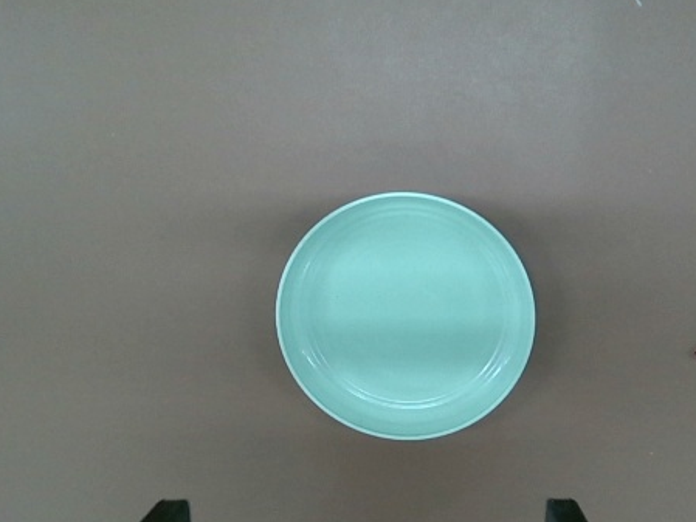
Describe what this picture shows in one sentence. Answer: A round, shiny mint-green plate sits on a plain grey-brown surface, seen from above, with the dark tips of a gripper at the bottom edge.
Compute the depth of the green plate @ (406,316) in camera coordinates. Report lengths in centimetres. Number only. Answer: 47.4
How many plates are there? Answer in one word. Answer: One
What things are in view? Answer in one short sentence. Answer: A mint-green plate and two dark gripper tips are in view over a plain grey-brown surface.
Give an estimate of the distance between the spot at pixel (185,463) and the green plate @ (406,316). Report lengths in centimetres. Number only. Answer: 24.1
